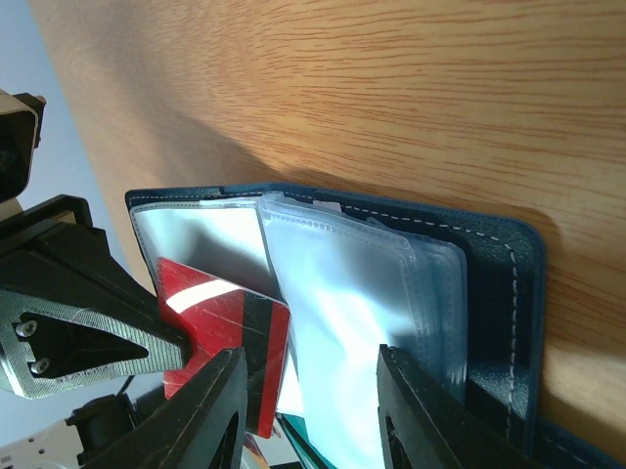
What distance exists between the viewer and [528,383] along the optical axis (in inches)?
2.77

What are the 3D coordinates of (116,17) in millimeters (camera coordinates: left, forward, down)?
(103, 202, -114)

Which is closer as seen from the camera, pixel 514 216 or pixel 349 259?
pixel 514 216

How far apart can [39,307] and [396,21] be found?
154 millimetres

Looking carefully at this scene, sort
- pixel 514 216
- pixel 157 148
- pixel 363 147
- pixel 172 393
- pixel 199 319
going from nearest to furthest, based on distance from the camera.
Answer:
pixel 514 216
pixel 363 147
pixel 199 319
pixel 172 393
pixel 157 148

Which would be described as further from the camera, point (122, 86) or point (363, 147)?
point (122, 86)

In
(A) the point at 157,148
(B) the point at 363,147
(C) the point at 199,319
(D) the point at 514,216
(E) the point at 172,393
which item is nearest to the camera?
(D) the point at 514,216

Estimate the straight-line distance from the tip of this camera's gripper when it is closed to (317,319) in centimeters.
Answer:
2.1

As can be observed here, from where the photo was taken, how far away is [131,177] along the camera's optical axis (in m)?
0.332

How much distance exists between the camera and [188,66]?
150 mm

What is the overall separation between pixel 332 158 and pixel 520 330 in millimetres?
57

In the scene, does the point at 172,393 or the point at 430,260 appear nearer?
the point at 430,260

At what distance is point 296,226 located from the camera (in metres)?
0.102

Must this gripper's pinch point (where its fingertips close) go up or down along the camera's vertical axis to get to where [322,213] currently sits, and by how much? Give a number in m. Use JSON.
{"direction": "up", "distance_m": 0.038}

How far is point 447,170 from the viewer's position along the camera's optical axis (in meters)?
0.071

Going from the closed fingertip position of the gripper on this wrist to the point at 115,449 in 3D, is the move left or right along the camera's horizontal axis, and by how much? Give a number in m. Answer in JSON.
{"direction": "left", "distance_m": 0.028}

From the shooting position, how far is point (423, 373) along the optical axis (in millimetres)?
75

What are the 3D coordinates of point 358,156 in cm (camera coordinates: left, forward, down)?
(-1.1, 8.9, -1.7)

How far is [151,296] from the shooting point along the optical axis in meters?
0.161

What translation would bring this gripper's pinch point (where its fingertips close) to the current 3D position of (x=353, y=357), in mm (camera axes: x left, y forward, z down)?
(-12, 14, 2)

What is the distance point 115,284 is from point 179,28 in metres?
0.105

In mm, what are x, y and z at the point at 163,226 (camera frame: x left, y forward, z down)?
(56, 147, -2)

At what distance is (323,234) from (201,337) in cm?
8.1

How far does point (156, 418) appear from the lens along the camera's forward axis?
6.1cm

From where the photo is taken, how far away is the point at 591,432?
6.6 centimetres

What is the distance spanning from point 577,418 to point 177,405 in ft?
0.230

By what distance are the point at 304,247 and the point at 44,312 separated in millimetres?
110
